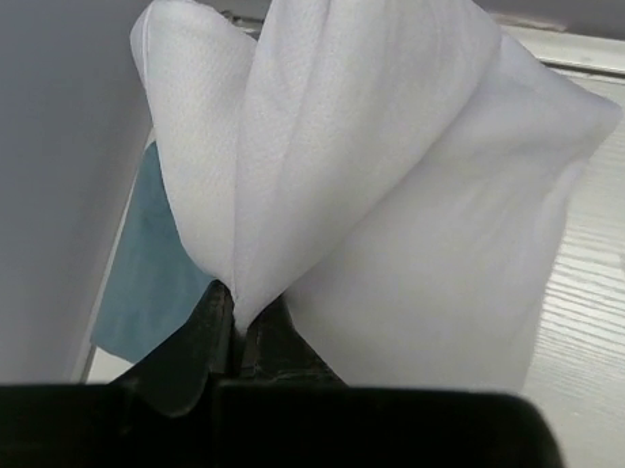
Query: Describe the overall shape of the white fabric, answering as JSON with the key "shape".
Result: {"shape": "irregular, draped and pinched into folds"}
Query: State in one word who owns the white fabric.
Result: Unknown
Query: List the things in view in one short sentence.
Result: A black gripper, a white cloth, a blue cloth and a pale surface with fine ridges are in view.
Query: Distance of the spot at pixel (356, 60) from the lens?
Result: 13.1 centimeters
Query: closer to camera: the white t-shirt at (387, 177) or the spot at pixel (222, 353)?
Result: the spot at pixel (222, 353)
